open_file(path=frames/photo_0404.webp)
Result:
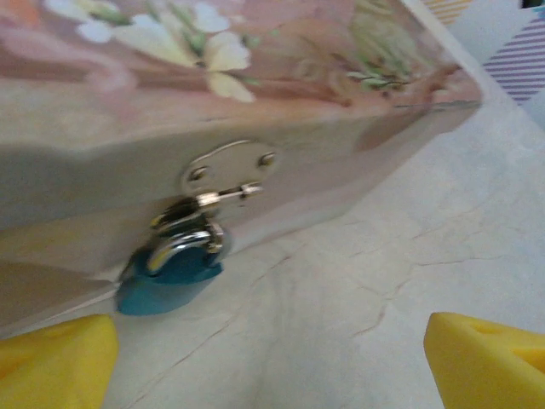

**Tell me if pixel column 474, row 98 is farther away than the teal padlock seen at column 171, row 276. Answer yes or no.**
yes

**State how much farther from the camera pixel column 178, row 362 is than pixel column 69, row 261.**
3.4 cm

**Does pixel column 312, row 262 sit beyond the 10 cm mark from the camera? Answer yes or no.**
yes

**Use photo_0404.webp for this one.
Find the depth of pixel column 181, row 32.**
6.7 cm

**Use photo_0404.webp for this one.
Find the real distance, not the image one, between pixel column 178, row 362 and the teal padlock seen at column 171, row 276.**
3.9 cm

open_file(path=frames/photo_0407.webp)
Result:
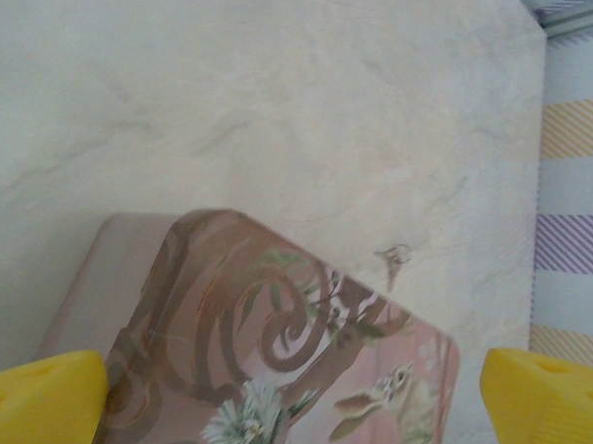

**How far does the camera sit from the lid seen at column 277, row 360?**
12.3 cm

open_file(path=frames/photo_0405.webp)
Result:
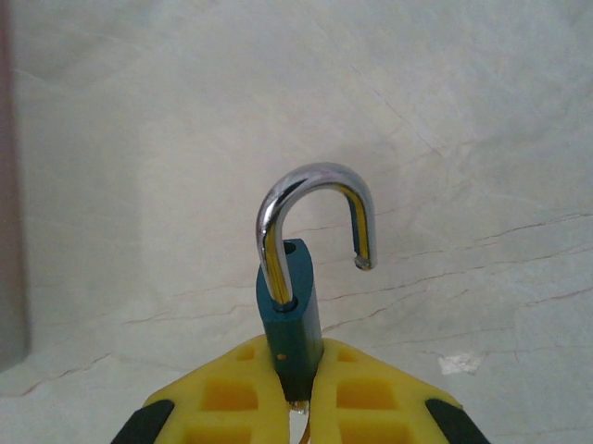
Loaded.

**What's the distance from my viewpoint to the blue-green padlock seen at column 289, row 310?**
6.9 cm

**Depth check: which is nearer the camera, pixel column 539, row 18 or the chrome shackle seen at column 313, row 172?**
the chrome shackle seen at column 313, row 172

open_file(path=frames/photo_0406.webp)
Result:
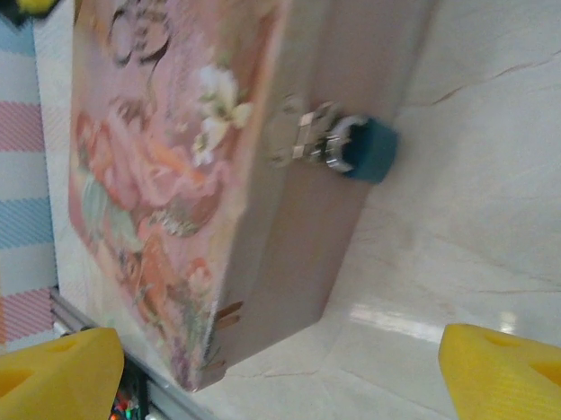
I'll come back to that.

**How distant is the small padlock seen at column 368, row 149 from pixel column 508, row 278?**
7.5 cm

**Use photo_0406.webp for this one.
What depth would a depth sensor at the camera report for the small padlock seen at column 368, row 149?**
13.8 cm

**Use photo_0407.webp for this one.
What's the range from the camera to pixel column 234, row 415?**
11.1 cm

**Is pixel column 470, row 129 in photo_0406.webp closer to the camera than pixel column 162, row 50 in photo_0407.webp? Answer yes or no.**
yes

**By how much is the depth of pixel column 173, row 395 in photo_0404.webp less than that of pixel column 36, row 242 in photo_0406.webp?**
55.4 cm

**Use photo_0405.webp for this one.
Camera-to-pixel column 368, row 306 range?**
13.4 cm

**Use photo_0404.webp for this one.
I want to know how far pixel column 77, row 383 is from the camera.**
7.6 cm

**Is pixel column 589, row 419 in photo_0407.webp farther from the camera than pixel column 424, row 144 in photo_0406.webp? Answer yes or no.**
no

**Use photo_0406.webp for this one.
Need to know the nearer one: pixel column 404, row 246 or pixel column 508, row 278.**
pixel column 508, row 278

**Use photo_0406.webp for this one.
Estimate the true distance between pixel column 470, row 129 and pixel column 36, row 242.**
75.6 cm

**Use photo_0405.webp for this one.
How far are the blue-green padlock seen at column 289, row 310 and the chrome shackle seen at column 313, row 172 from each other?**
2.6 cm

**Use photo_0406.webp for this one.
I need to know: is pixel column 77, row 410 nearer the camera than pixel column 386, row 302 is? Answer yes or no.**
yes

